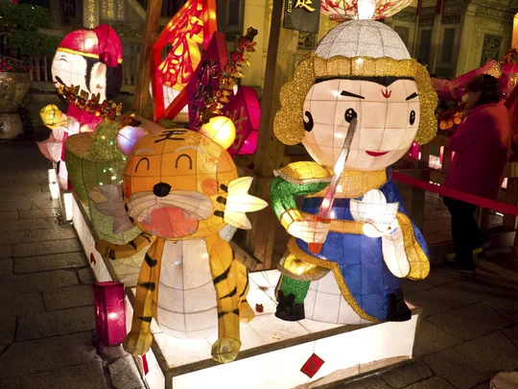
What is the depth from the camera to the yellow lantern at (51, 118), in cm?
503.5
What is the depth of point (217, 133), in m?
2.455
